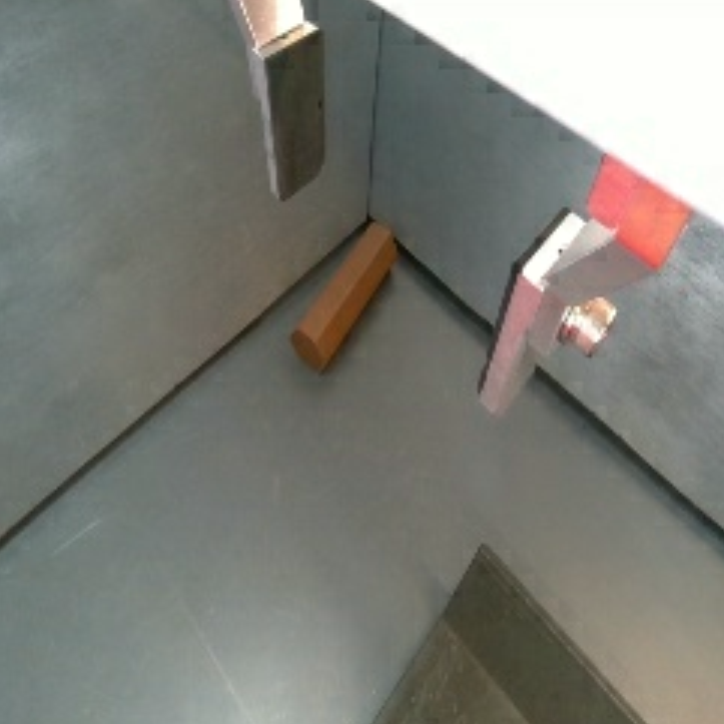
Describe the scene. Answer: The camera looks down into a corner where two grey walls meet a grey floor, with a brown faceted peg lying near the corner. Two gripper fingers reach in from the top and right, one with a red part behind it. A dark angular piece sits at the bottom edge, and a white surface covers the top right.
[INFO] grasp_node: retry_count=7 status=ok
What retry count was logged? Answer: The logged retry count is 7.
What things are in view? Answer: Brown peg, gripper fingers, grey bin walls and floor, dark angular piece
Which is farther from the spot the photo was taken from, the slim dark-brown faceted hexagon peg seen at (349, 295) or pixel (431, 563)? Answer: slim dark-brown faceted hexagon peg seen at (349, 295)
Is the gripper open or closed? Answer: Open
